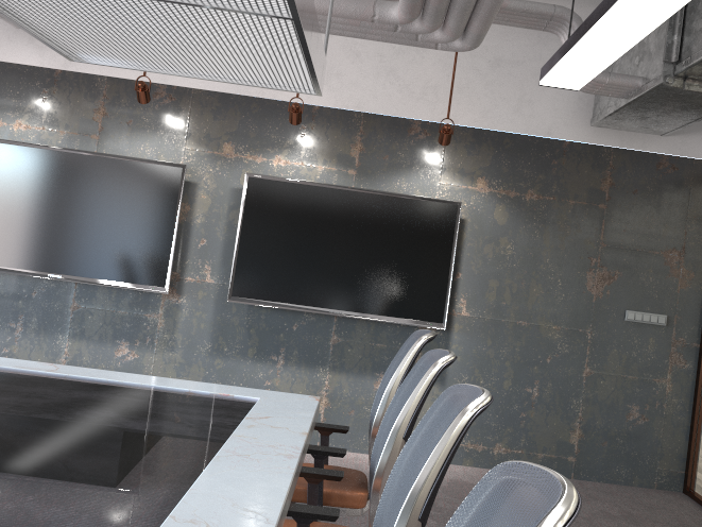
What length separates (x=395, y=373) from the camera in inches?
158

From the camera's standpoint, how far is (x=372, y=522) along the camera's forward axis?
10.1ft

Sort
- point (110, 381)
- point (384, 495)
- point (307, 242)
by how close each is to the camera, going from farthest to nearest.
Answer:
point (307, 242)
point (110, 381)
point (384, 495)

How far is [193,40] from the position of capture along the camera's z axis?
4257 millimetres

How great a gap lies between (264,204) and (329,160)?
59 cm

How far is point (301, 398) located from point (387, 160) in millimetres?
2990

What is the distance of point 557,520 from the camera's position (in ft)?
4.02

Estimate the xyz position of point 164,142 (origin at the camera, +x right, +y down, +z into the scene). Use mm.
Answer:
(-1391, -903, 7125)

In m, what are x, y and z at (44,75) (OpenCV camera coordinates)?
(-2.28, -1.40, 7.14)

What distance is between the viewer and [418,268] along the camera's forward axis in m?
6.97

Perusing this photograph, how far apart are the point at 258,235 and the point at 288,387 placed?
115 centimetres

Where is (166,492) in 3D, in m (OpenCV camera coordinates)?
(-0.50, 0.62, 2.64)

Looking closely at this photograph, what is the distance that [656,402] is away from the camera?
7.07m

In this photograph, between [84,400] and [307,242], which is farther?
[307,242]

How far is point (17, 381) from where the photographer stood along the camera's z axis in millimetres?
4075

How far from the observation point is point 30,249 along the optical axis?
276 inches

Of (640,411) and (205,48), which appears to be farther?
(640,411)

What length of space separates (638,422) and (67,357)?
429 cm

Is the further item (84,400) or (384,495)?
(84,400)

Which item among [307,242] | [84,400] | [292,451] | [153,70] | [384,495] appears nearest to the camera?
[384,495]

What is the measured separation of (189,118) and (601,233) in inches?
127

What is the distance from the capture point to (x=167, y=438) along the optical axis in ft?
10.9

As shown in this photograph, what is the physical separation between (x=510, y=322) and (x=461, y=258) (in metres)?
0.61
